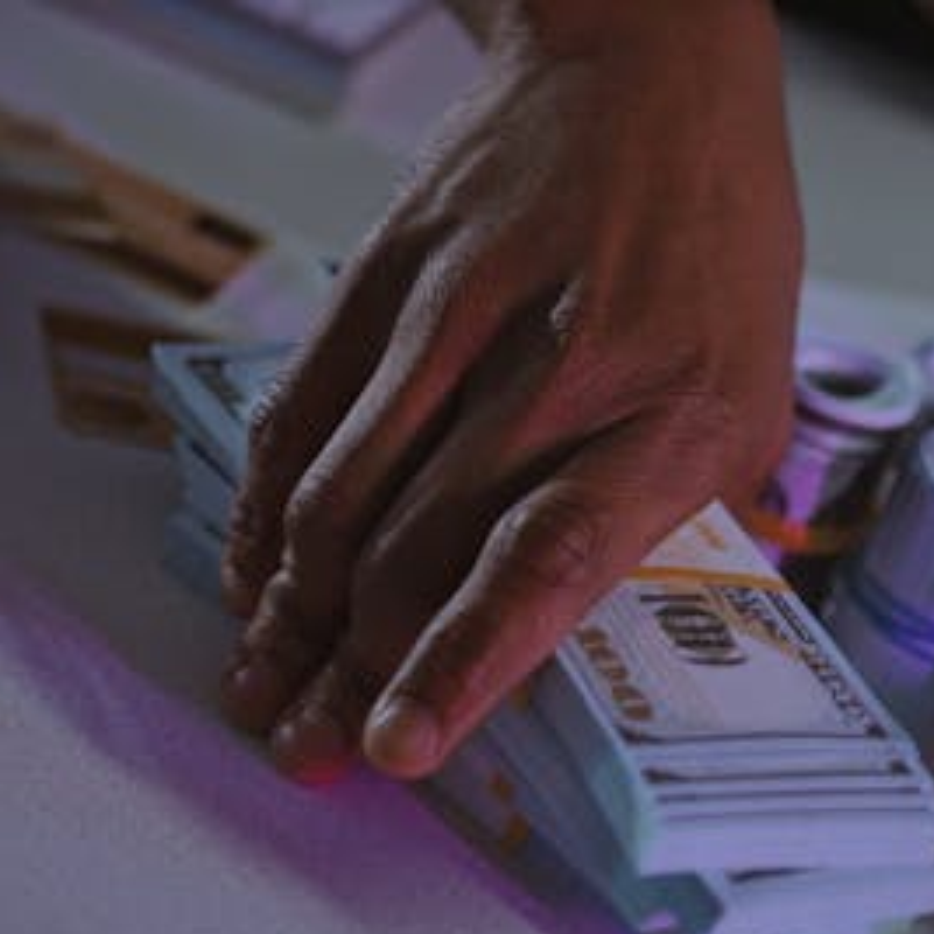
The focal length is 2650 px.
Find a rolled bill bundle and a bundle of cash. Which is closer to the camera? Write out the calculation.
Rolled bill bundle: pixel (834, 456), depth ≈ 52.5 cm
Bundle of cash: pixel (659, 736), depth ≈ 43.3 cm
Comparison: 43.3 < 52.5
Closer to the camera: bundle of cash
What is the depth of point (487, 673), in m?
0.44
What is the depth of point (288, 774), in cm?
46.3
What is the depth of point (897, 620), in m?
0.51
